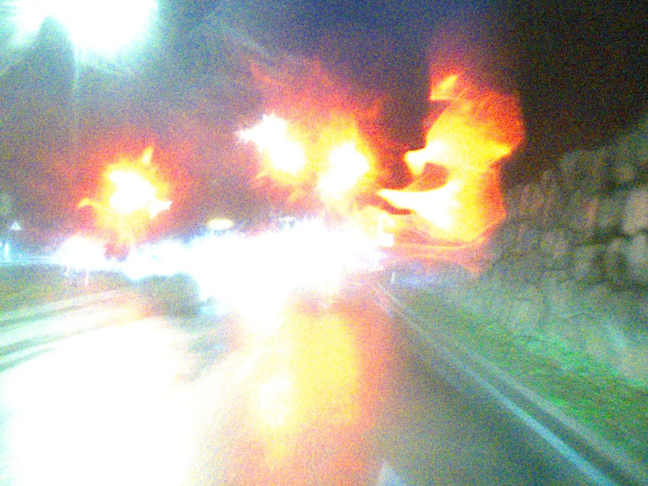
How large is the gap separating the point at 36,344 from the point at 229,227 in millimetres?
43464

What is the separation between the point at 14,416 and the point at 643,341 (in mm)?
6422

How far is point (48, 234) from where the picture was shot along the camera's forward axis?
64474mm

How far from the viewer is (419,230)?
152 feet

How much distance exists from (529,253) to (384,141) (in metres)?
32.1

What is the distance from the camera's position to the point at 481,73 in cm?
2974

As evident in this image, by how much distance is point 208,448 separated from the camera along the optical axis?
657 cm

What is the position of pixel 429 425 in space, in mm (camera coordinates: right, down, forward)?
(957, 1583, 7616)

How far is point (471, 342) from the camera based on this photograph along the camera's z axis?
1385 cm

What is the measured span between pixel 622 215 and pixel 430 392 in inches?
123

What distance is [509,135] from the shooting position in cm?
2978

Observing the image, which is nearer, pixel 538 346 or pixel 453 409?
pixel 453 409

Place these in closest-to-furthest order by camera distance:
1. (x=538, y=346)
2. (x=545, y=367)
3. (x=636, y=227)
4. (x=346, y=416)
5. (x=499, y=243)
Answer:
(x=346, y=416)
(x=636, y=227)
(x=545, y=367)
(x=538, y=346)
(x=499, y=243)

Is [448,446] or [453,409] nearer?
[448,446]

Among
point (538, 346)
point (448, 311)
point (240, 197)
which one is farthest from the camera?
point (240, 197)

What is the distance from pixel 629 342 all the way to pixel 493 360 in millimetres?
2582

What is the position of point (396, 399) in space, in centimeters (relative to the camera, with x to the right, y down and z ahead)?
(76, 158, 887)

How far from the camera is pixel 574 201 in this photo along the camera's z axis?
12120 mm

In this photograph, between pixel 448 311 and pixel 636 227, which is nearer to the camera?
pixel 636 227

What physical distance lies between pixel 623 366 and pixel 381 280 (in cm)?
3733

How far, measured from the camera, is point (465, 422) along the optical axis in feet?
25.5

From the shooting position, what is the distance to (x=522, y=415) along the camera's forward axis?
8155 millimetres

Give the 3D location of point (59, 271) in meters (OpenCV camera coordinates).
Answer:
(-20.09, 2.05, 64.81)
